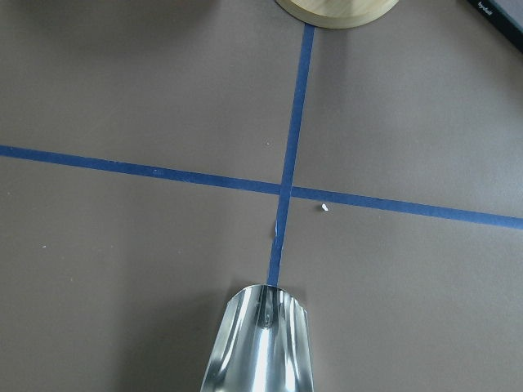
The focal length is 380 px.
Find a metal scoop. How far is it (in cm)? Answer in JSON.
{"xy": [260, 354], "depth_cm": 32.5}
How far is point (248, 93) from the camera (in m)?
0.355
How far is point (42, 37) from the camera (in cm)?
35.6
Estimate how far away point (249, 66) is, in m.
0.355
